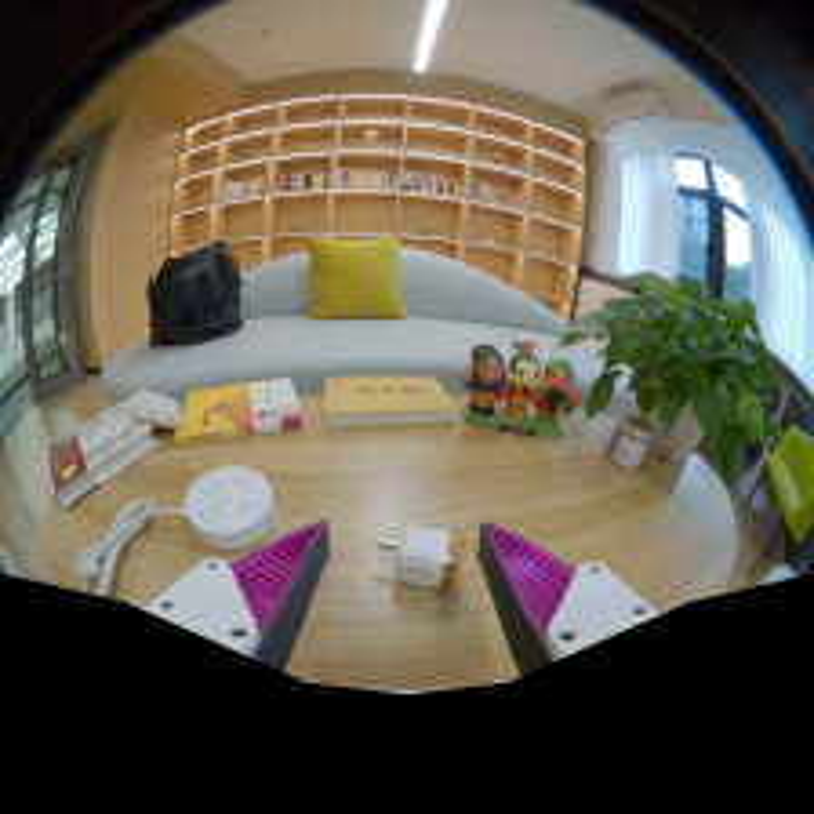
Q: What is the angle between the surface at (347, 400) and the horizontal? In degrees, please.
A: 2
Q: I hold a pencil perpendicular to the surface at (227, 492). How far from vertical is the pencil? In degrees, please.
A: 3
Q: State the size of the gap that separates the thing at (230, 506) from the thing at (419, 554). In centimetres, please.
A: 13.1
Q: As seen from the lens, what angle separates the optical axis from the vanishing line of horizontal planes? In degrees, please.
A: 28
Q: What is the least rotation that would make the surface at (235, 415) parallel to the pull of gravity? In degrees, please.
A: 89
